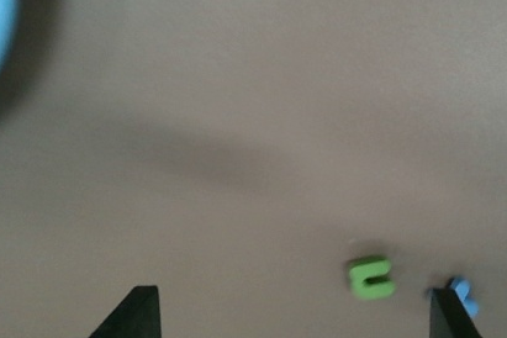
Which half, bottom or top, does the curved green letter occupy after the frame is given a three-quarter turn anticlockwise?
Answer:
Bottom.
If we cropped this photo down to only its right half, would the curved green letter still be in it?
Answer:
Yes.
